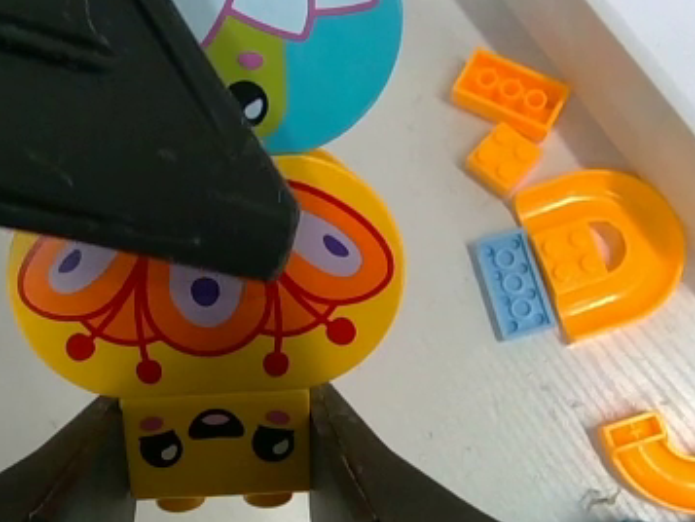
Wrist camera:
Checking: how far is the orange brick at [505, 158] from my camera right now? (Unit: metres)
0.232 metres, roughly.
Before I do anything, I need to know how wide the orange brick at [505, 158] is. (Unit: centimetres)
Probably around 1.6 centimetres.
